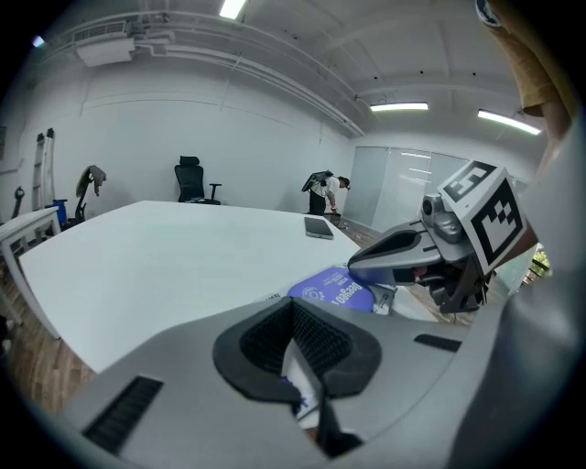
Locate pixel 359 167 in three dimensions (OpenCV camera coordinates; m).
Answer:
(2.112, -1.977, 3.807)

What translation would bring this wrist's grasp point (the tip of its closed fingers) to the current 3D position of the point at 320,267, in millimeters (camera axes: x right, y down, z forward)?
(43, 9, 119)

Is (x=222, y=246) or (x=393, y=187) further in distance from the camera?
(x=393, y=187)

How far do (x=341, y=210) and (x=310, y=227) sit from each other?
4.506 m

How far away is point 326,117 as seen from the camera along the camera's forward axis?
9.902 feet

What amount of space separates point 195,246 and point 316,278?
0.715 feet

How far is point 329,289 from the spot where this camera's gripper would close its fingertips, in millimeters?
32

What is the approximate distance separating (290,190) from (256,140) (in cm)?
134.4

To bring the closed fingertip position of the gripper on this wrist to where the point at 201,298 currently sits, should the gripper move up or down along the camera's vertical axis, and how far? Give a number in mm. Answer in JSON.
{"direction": "down", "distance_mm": 21}

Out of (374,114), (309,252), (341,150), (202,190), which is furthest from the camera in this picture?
(341,150)

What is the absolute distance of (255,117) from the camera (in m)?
2.140

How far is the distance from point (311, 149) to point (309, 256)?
3575 millimetres

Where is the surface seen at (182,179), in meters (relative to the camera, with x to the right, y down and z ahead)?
(-1.629, -0.777, 1.686)

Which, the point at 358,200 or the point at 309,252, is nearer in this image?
the point at 309,252

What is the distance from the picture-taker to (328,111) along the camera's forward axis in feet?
8.286

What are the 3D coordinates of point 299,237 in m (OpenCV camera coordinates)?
(0.021, 0.017, 0.340)

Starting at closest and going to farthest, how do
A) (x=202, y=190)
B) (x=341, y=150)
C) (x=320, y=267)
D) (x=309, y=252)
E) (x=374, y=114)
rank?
1. (x=320, y=267)
2. (x=309, y=252)
3. (x=202, y=190)
4. (x=374, y=114)
5. (x=341, y=150)

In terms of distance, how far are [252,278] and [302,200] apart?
3521mm

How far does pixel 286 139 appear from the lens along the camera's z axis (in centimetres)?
267.6

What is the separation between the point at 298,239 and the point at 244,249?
0.433ft

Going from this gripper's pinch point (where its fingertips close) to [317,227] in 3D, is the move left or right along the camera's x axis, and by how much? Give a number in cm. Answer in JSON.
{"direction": "right", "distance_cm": 6.8}

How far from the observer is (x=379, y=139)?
3.144 metres

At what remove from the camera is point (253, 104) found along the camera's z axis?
2.010 metres

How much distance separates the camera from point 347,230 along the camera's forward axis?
124.17 inches

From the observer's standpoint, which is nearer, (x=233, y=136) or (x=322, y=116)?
(x=233, y=136)

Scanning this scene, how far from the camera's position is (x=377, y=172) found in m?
3.377

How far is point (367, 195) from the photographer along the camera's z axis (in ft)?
12.194
